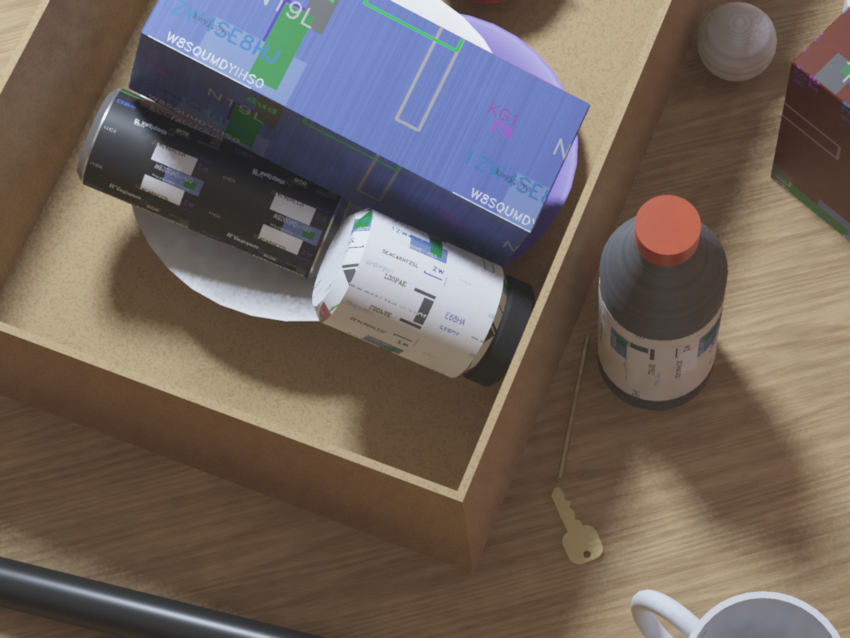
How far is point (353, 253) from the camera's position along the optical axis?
1073 mm

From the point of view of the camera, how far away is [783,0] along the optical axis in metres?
1.251

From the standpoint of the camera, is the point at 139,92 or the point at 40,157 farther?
the point at 40,157

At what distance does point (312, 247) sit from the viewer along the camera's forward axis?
1126 millimetres

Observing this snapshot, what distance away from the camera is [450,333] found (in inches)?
42.69

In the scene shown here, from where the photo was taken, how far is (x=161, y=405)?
1.081 metres

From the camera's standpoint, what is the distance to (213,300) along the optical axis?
115.2 centimetres

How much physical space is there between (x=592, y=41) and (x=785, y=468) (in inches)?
10.51

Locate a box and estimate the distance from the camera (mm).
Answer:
(369, 109), 1069 mm

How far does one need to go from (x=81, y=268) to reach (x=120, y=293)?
1.05 inches

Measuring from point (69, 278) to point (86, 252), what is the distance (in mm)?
17

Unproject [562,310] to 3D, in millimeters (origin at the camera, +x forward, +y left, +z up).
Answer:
(1121, -69, 4)

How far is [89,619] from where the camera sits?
3.668ft

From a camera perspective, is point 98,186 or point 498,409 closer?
point 498,409

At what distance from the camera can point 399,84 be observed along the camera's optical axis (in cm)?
107.5

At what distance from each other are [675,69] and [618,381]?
18.7 cm

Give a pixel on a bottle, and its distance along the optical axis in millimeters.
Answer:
(660, 305), 1049 millimeters

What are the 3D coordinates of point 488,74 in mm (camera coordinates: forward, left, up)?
(1087, -31, 119)

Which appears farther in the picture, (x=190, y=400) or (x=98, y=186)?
(x=98, y=186)
